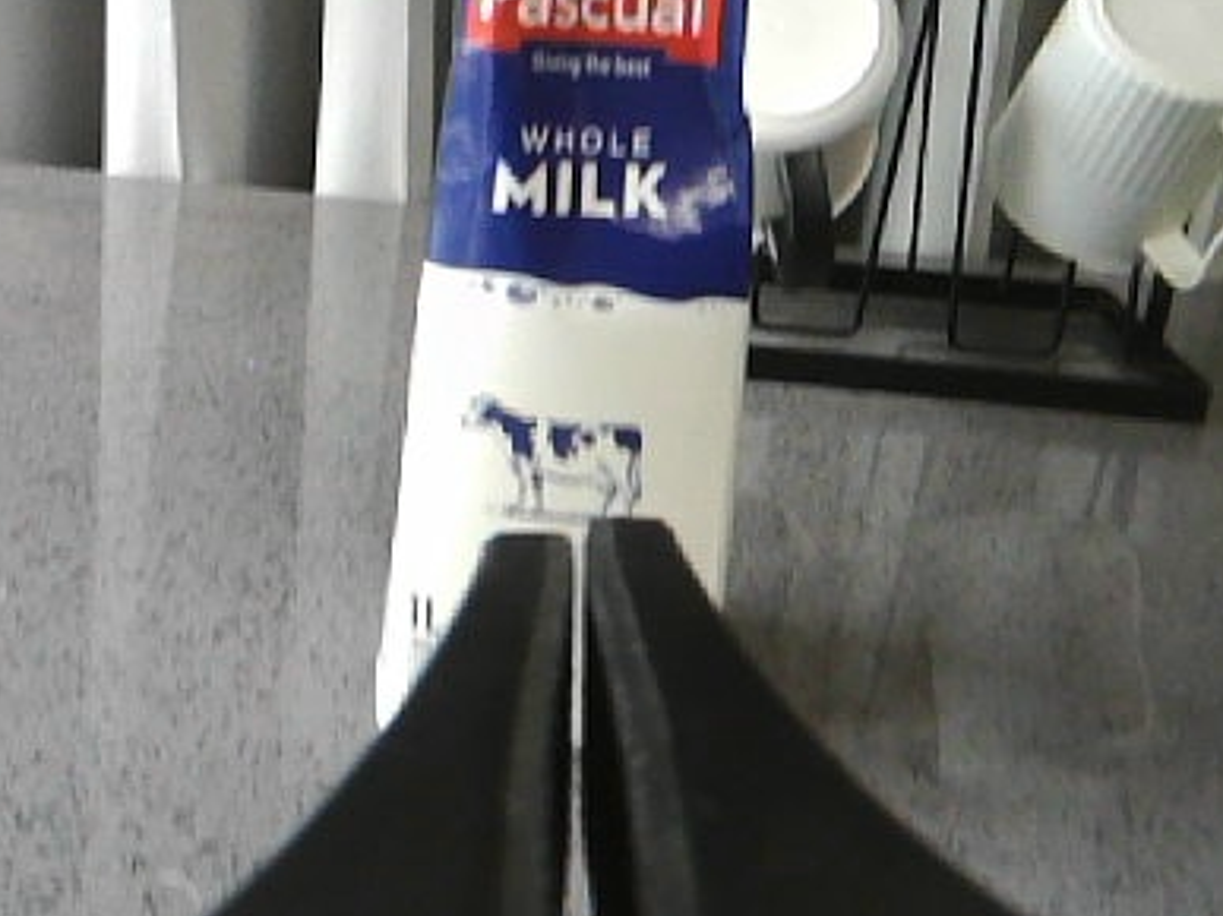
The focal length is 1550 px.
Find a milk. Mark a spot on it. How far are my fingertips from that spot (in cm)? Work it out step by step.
Where the fingertips would meet: pixel (601, 689), depth ≈ 11.6 cm
Milk: pixel (567, 345), depth ≈ 30.9 cm
Ahead = object depth - fingertip depth = 30.9 - 11.6 = 19.3 cm
Right of the fingertips ≈ -0.7 cm
Down from the fingertips ≈ -1.3 cm
Distance = √(ahead² + right² + down²) = √(19.3² + (-0.7)² + (-1.3)²) = 19.4 cm
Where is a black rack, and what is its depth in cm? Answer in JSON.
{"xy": [984, 345], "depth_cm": 62.7}
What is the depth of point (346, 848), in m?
0.073
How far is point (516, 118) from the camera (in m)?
0.299
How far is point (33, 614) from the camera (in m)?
0.383
